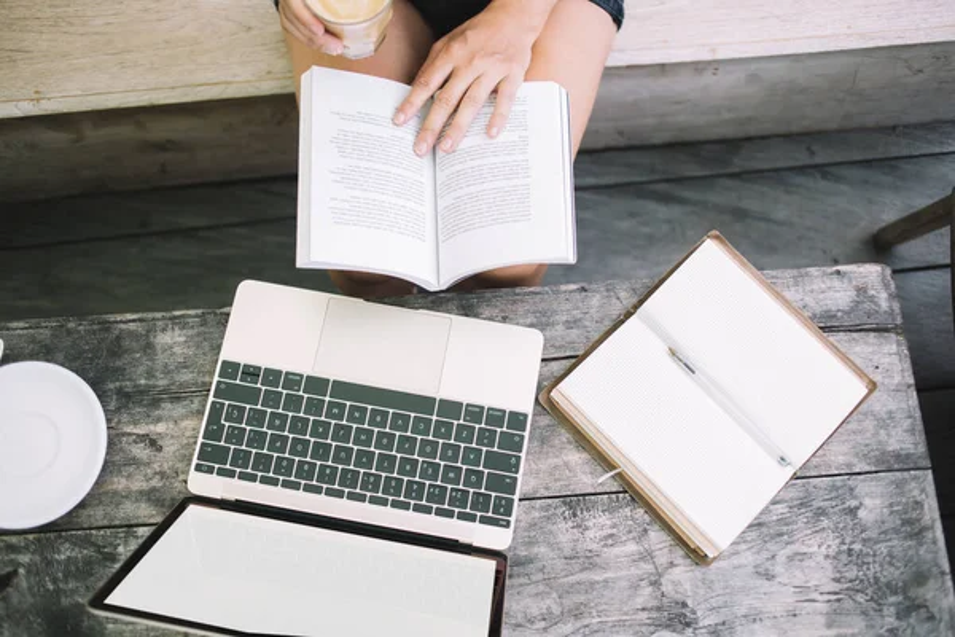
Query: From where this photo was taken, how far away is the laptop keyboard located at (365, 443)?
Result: The depth is 87.4 centimeters.
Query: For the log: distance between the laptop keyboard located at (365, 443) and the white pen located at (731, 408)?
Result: Close to 31.2 centimeters.
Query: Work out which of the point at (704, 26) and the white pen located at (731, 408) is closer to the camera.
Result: The closer one is the white pen located at (731, 408).
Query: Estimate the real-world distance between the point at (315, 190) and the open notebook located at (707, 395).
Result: Estimated: 37.2 centimeters.
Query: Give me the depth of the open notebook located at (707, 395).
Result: Maybe 87.1 centimeters.
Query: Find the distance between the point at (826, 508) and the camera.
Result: 87.3 centimeters or so.
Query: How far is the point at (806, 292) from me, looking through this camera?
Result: Depth: 91.6 centimeters.
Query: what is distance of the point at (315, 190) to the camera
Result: 84.5 centimeters.
